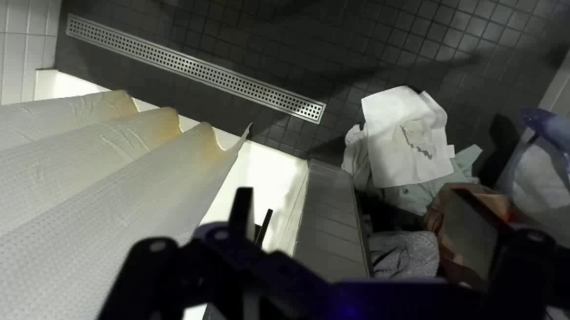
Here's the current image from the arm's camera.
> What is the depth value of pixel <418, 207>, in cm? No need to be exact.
The depth is 111 cm.
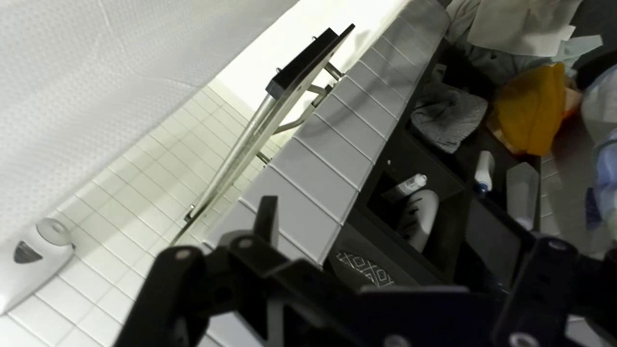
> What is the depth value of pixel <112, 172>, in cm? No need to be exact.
The depth is 119 cm.
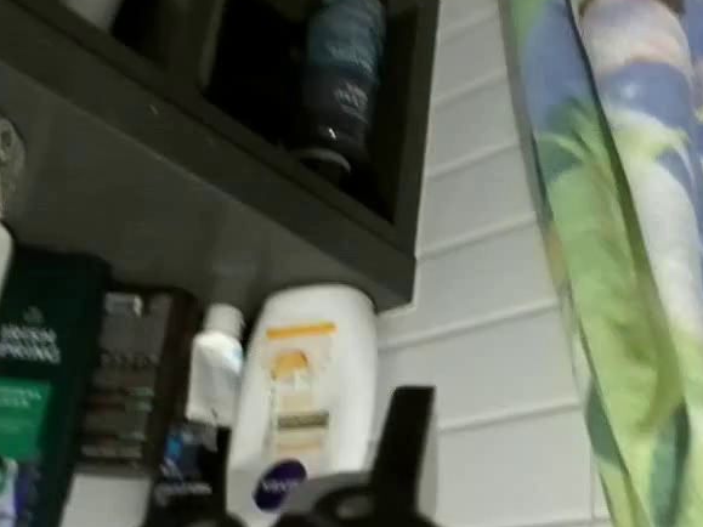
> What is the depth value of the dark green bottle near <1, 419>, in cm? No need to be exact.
The depth is 60 cm.
